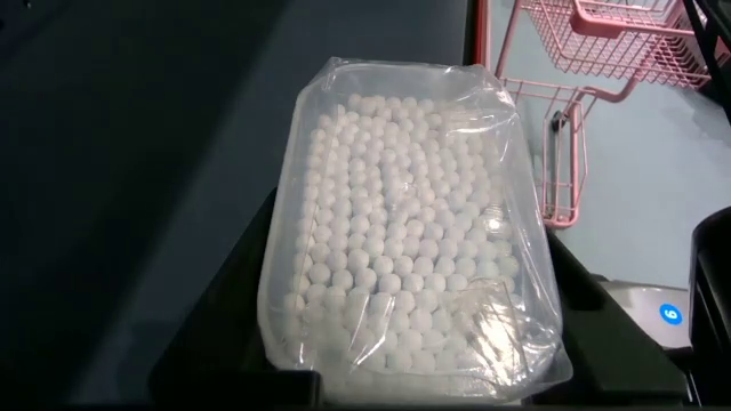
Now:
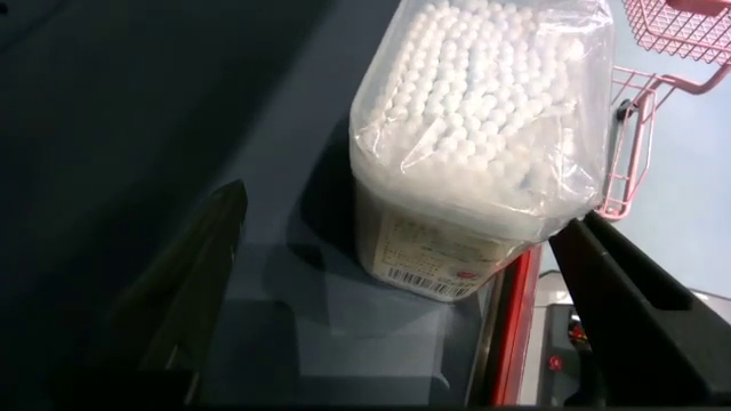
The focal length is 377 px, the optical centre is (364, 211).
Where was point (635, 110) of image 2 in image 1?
[567, 120]
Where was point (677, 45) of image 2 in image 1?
[590, 65]
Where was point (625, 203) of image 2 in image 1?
[573, 209]
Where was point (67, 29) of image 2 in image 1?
out of view
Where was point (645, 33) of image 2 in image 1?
[560, 57]
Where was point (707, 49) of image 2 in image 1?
[615, 67]
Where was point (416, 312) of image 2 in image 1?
out of view
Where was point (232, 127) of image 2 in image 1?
[129, 234]
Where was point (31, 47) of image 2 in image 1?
out of view
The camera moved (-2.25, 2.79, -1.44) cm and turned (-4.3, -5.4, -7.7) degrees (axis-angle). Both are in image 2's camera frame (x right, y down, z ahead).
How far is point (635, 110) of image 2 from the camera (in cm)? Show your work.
Same point in image 1: (567, 120)
Lens distortion: small
Without the rotation = (567, 120) rotated by (4.3, 5.4, 7.7) degrees = (633, 116)
Parallax in y = 116 - 110 = 6 px, too small to triangulate
Estimated depth ≈ 121.8 cm
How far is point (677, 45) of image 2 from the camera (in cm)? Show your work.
Same point in image 1: (590, 65)
Lens distortion: small
Without the rotation = (590, 65) rotated by (4.3, 5.4, 7.7) degrees = (671, 58)
Parallax in y = 58 - 45 = 13 px
Pixels from centre = 58 - 211 = -153 px
Depth = (focal length * move down - pixels from centre * move ahead) / parallax = (377 * 2.79 - (-153) * (-1.44)) / 13 = (1051.83 - 220.32) / 13 = 831.51 / 13 = 64.0 cm
